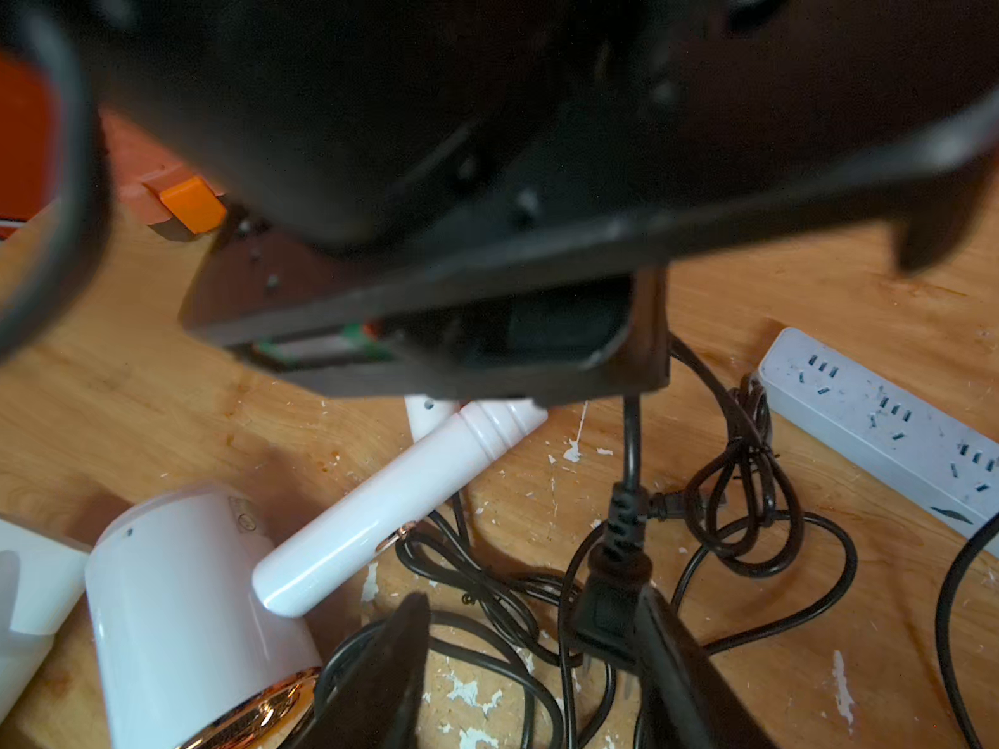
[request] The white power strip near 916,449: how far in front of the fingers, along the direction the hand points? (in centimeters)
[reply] about 13.5 cm
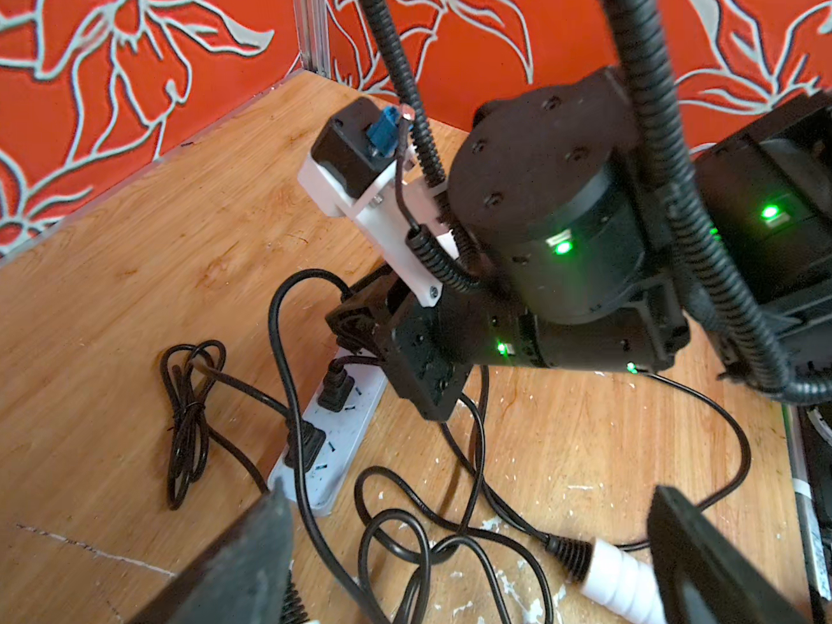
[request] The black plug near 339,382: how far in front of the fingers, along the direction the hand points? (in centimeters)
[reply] about 17.9 cm
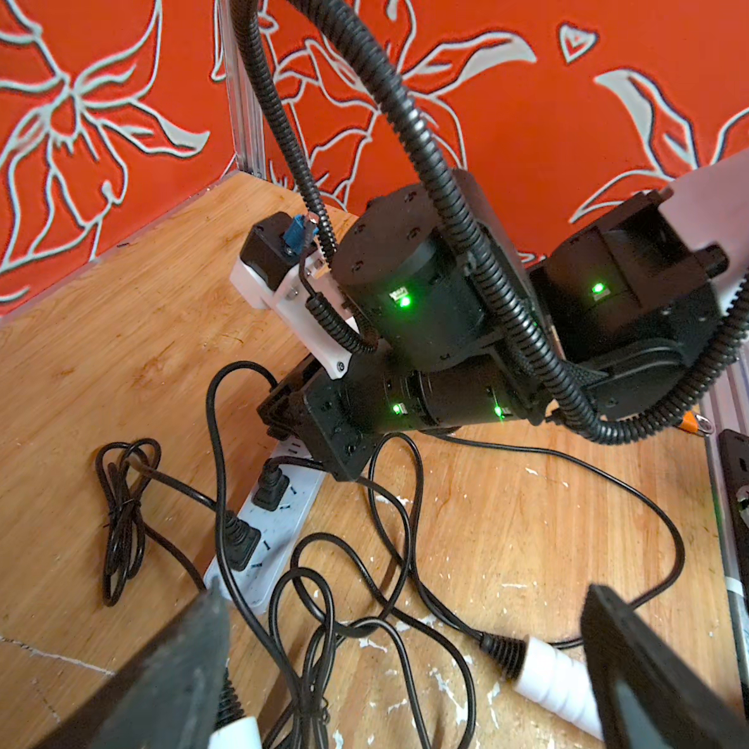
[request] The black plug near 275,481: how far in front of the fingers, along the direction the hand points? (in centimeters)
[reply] about 17.9 cm
